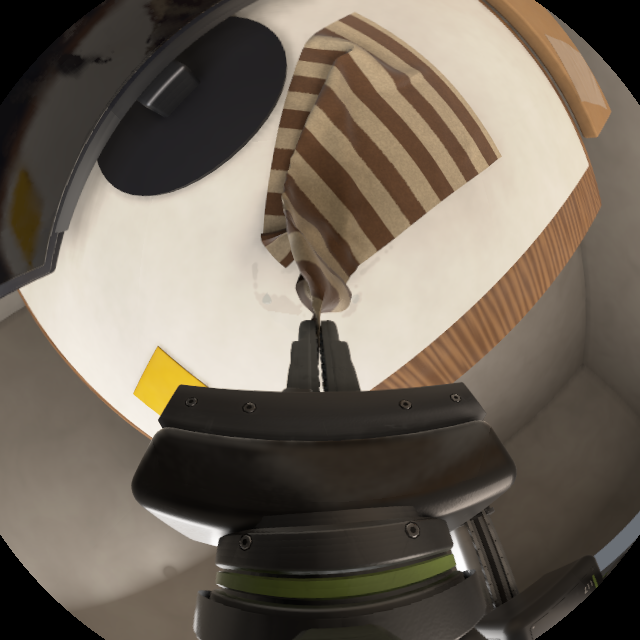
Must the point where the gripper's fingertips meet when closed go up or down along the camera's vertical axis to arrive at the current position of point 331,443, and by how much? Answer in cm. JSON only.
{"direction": "down", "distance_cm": 2.4}

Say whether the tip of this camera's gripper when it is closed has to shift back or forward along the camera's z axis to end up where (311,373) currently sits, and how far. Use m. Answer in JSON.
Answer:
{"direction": "back", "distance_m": 0.058}

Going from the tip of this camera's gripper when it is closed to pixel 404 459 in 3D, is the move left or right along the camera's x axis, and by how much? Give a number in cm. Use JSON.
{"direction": "right", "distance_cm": 2.4}

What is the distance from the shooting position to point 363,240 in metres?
0.238

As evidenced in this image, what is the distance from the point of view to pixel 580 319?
3.979 feet

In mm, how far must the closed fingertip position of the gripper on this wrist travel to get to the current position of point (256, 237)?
137

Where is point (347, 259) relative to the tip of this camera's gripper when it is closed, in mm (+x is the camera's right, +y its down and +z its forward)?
(31, -72, 73)

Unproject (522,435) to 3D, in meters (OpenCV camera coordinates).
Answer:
(2.371, 1.352, 1.737)

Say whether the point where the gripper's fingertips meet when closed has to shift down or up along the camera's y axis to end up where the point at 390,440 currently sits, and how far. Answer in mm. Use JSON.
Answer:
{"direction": "down", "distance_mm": 24}

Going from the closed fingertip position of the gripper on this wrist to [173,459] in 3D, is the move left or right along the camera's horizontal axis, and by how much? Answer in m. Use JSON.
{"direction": "left", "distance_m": 0.037}

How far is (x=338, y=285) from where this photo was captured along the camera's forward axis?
0.174m

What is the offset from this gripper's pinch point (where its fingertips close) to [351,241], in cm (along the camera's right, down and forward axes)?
(3.5, -9.1, 6.8)

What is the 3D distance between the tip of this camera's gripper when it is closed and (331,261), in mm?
91

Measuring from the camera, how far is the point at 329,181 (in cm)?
20.7

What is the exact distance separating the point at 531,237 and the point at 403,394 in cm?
36.6

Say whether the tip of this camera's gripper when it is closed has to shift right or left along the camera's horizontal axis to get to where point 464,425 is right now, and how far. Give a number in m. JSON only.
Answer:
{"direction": "right", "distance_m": 0.048}

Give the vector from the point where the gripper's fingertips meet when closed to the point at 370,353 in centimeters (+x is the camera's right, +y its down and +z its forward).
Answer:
(6.9, 3.5, 13.7)

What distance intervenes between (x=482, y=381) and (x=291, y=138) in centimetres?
180.5

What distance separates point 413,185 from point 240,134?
19.3 centimetres

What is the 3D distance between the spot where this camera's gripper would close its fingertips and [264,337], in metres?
0.139
